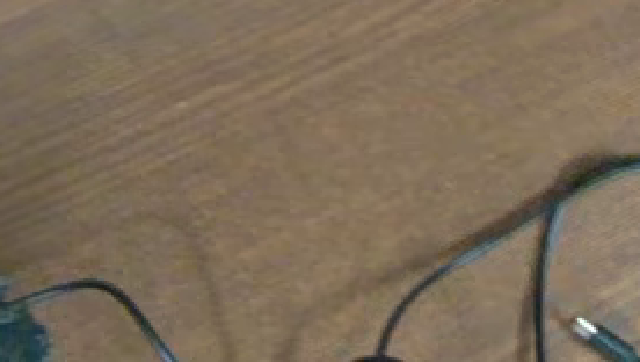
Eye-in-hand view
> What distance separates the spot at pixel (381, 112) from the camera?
32 cm.
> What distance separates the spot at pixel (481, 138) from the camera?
31 cm.
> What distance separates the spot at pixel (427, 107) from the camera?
32 cm.
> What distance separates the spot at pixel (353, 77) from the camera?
33 cm.
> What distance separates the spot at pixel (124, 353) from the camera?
32 cm.
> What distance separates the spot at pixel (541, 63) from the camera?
31 cm.
